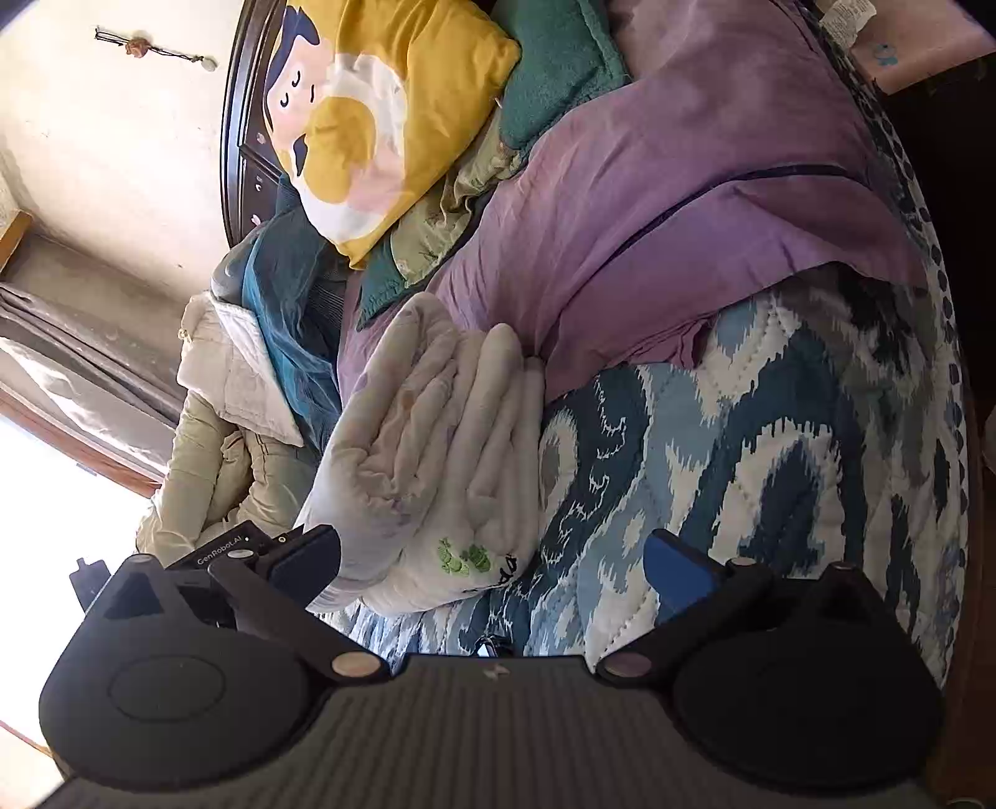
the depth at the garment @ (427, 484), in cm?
approx. 22.0 cm
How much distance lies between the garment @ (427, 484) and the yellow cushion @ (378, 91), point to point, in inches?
approx. 13.2 in
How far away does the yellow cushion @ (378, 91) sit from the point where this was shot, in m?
approx. 0.317 m
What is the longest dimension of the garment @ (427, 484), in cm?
approx. 19.9 cm
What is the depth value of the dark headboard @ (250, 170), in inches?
approx. 28.8 in
